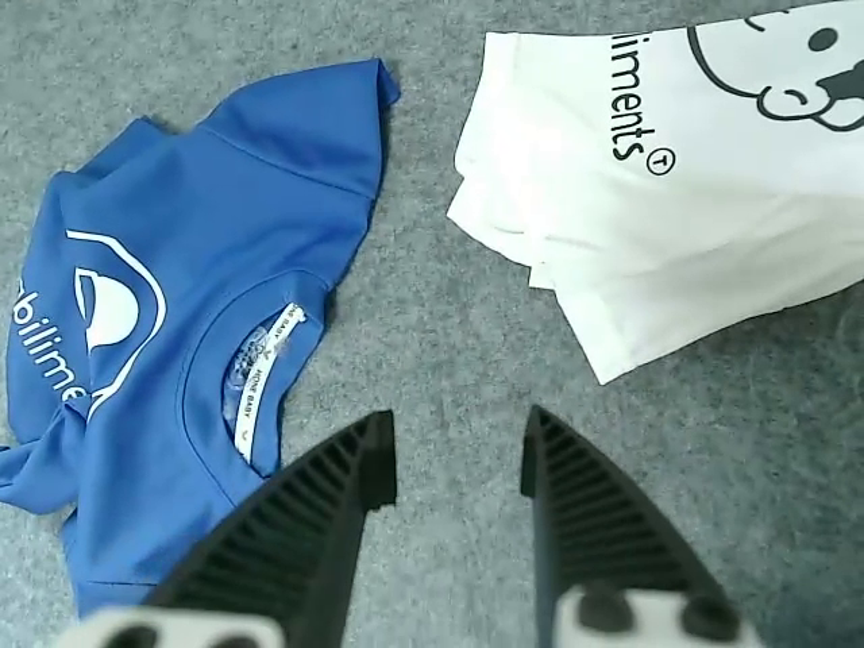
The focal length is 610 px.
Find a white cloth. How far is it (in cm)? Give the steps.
Pixel: (670, 174)
Edge pixels: (649, 34), (678, 347)
Size in pixels = sqrt((678 - 649)^2 + (347 - 34)^2) = 314 px
True size ≈ 14.0 cm
Distance = focal length * true size / size in pixels = 610 * 14.0 / 314 = 27.2 cm
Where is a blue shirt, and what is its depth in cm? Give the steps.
Pixel: (186, 242)
Edge pixels: (70, 572), (254, 84)
Size in pixels = sqrt((254 - 70)^2 + (572 - 84)^2) = 522 px
True size ≈ 25.7 cm
Distance = focal length * true size / size in pixels = 610 * 25.7 / 522 = 30.0 cm
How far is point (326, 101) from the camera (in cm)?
29.2
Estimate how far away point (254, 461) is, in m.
0.302
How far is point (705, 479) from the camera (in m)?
0.271
